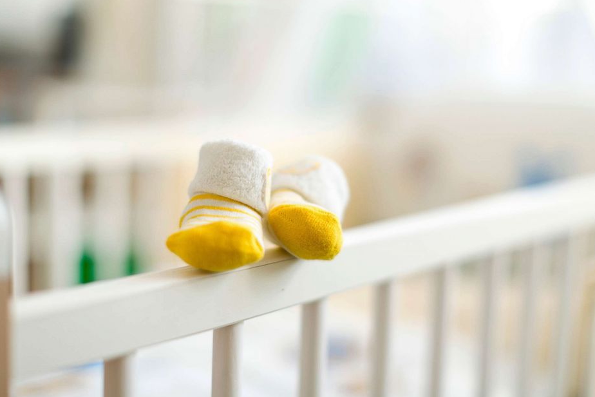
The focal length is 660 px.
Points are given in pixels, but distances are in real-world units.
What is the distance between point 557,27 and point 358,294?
909 millimetres

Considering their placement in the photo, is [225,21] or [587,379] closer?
[587,379]

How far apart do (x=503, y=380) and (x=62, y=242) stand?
102cm

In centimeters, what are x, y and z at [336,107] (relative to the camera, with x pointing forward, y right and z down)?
(224, 13, -31)

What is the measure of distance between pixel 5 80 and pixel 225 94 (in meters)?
0.64

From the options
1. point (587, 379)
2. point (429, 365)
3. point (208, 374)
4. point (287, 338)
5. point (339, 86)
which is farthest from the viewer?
point (339, 86)

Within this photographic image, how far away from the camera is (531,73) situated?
1.87 m

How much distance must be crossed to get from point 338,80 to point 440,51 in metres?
0.36

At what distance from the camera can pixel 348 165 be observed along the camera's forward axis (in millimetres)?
2155

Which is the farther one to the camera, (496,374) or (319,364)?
(496,374)

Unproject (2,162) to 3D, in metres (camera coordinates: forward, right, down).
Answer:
(1.34, -0.60, -0.07)

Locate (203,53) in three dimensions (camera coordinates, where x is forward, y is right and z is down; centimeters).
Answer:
(199, -28, -44)

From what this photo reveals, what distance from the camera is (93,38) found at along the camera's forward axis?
1.89 metres

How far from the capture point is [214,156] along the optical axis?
468 mm

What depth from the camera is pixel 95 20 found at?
6.16 feet

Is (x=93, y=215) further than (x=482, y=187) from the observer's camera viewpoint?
No

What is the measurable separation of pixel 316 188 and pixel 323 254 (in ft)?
0.22

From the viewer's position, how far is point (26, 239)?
4.96 ft

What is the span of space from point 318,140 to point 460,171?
0.44 meters

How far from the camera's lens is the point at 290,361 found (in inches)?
53.2

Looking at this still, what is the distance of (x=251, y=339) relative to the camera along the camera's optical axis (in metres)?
1.44

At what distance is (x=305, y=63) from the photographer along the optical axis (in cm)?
219

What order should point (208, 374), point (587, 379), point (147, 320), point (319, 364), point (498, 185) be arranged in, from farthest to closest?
point (498, 185) → point (208, 374) → point (587, 379) → point (319, 364) → point (147, 320)
